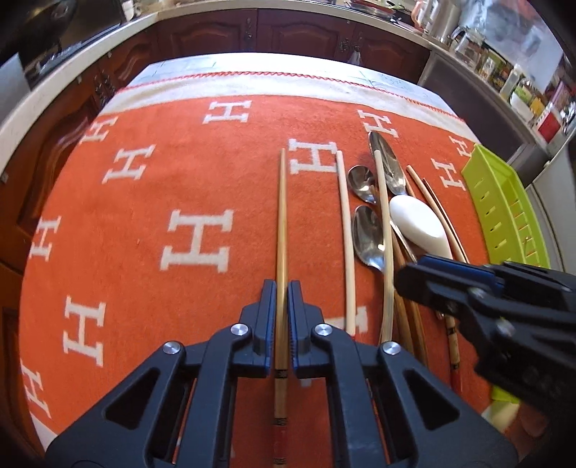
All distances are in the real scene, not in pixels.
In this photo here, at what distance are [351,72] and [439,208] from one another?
0.303m

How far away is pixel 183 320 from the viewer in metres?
0.115

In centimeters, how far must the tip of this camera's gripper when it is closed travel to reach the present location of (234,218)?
5.6

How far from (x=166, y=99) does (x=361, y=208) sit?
0.862 ft

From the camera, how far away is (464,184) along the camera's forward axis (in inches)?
8.17

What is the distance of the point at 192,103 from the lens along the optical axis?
21.6 centimetres

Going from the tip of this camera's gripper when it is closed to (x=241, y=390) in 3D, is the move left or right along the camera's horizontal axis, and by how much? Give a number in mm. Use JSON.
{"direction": "left", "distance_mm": 23}

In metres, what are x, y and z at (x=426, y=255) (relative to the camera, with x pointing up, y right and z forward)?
(-0.019, 0.093, 0.119)

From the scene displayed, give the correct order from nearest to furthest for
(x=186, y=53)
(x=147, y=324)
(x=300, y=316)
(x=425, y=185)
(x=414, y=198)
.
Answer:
(x=300, y=316), (x=147, y=324), (x=414, y=198), (x=425, y=185), (x=186, y=53)

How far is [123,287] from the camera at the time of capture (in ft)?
0.385

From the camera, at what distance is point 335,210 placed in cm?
16.3

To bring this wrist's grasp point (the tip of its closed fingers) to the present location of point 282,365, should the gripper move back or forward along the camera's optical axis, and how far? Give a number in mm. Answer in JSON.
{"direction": "back", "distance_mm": 26}

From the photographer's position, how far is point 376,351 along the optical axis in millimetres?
69

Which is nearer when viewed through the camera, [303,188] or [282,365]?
[282,365]

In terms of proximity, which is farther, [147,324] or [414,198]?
[414,198]

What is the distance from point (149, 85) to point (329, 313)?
0.379m

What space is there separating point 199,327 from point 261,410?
0.205 ft

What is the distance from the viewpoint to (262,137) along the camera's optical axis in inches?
7.63

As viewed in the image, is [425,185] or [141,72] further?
[141,72]

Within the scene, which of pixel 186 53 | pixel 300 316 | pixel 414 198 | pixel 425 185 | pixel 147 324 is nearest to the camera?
pixel 300 316

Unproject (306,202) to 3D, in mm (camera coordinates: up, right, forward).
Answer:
(18, 18, 163)

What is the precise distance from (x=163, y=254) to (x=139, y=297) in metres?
0.034

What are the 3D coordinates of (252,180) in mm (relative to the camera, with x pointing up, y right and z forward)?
(36, -23, 168)

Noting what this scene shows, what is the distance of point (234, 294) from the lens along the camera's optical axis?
0.416ft

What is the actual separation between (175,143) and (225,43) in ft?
2.331

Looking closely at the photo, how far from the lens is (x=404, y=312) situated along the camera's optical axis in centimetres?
11.8

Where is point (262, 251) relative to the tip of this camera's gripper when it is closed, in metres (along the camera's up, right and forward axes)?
(0.019, -0.012, 0.011)
